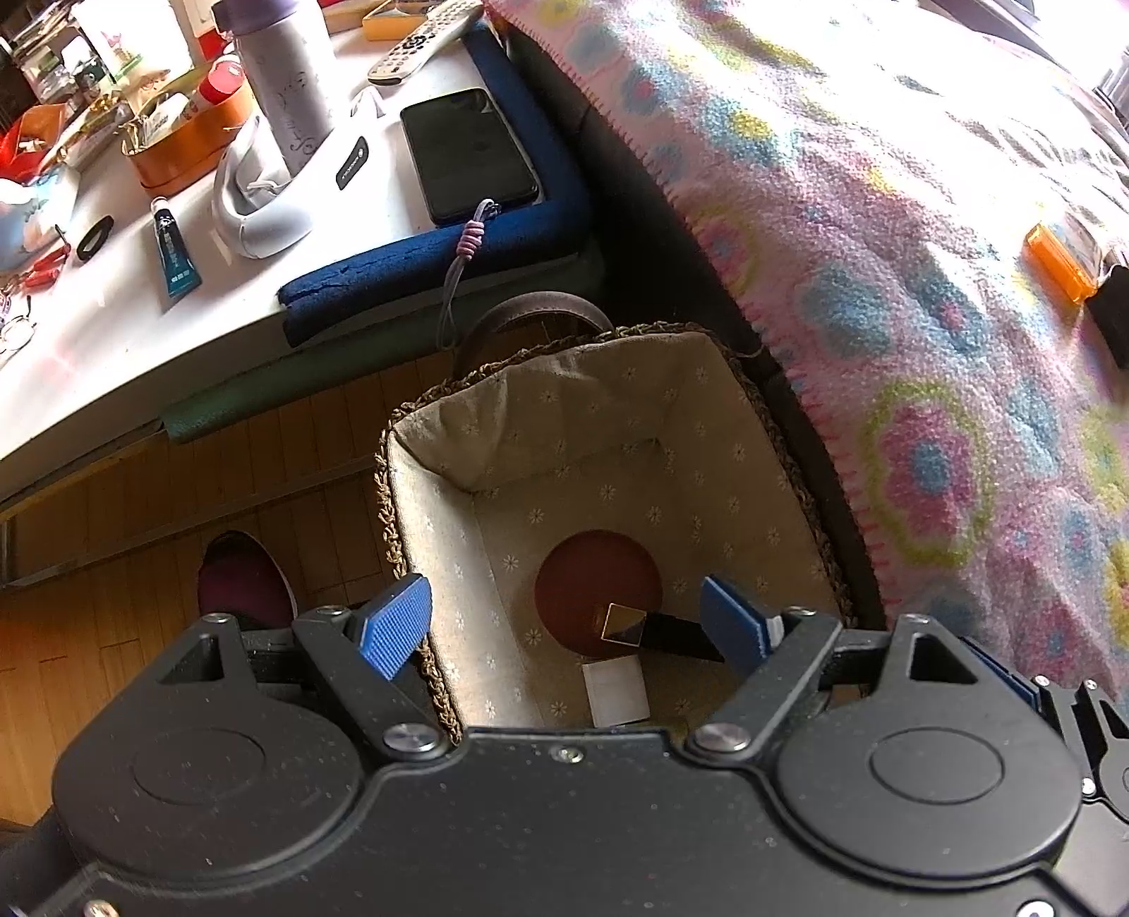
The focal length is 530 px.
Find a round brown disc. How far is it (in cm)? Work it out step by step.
Position in the image: (598, 568)
Edges: (557, 641), (636, 541)
Size in pixels = sqrt((636 - 557)^2 + (641 - 541)^2) = 127 px
Actual size ≈ 7.2 cm
Distance = focal length * actual size / size in pixels = 530 * 7.2 / 127 = 30.0 cm
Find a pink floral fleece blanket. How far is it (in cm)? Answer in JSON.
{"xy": [860, 164], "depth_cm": 22.0}
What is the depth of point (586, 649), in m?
0.28
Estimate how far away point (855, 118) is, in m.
0.23
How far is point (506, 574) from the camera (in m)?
0.30
